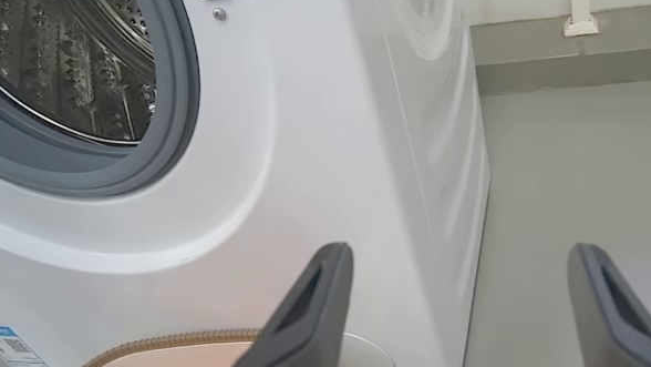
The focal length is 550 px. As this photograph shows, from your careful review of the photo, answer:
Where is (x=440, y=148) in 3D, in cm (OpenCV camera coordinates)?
(11.4, -3.5, 51.9)

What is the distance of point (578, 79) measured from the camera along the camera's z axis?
0.973 m

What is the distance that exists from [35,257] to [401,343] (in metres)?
0.367

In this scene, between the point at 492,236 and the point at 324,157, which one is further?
the point at 492,236

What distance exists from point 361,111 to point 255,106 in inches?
3.42

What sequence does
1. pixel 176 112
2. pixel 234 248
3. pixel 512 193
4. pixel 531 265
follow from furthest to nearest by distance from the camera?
1. pixel 512 193
2. pixel 531 265
3. pixel 234 248
4. pixel 176 112

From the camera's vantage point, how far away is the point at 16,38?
0.731 meters

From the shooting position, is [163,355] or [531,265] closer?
[163,355]

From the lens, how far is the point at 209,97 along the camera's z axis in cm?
43.0

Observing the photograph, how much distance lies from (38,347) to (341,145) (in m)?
0.505

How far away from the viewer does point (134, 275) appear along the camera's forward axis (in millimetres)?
559

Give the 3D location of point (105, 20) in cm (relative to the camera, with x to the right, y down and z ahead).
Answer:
(-26.2, -20.1, 72.7)

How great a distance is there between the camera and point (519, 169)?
82.9 cm

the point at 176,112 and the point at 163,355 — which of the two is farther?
the point at 163,355

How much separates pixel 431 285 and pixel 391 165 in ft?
0.457

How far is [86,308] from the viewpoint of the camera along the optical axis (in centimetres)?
62.1

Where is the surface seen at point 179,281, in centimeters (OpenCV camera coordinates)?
(-12.9, 8.9, 54.3)

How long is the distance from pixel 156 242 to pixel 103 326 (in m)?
0.150

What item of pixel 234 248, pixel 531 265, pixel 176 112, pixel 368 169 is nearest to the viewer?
pixel 368 169

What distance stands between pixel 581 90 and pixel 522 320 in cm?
56.1

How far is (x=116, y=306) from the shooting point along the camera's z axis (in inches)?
23.62

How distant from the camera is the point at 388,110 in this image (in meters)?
0.386

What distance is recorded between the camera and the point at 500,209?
76.6 centimetres
